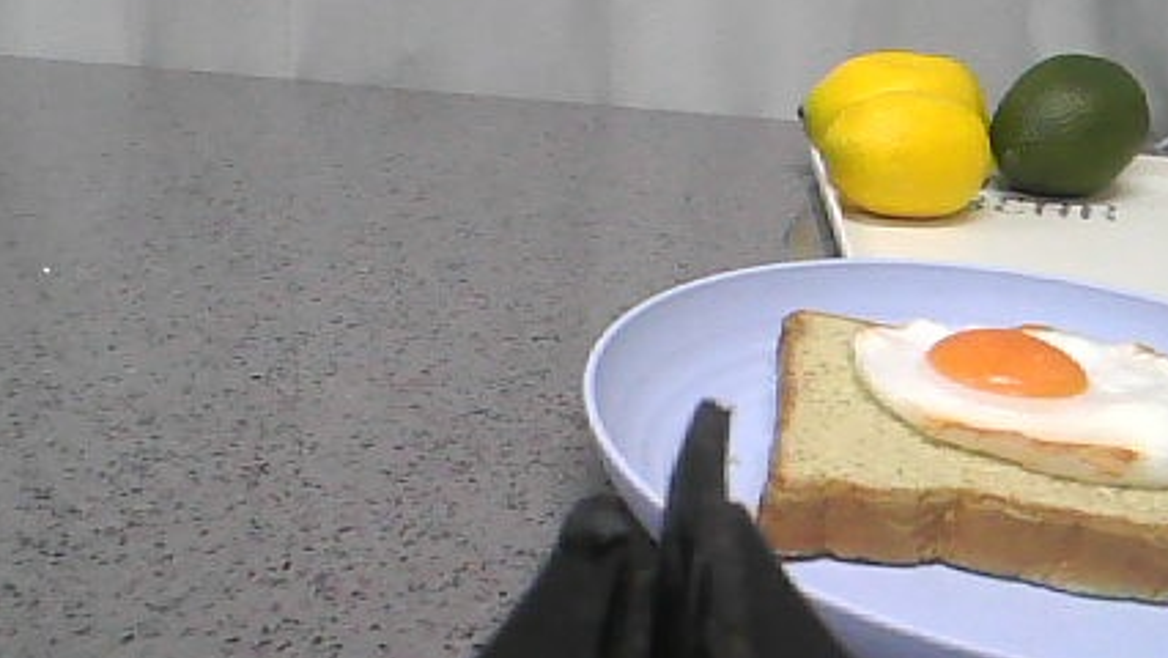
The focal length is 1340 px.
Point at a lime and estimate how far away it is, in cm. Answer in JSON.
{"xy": [1070, 124], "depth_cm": 62.2}
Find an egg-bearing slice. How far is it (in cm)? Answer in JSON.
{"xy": [1059, 404], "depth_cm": 32.9}
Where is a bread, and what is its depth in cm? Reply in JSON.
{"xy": [856, 489], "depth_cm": 30.4}
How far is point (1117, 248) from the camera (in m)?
0.582
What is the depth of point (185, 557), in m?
0.299
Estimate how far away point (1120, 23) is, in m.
0.772
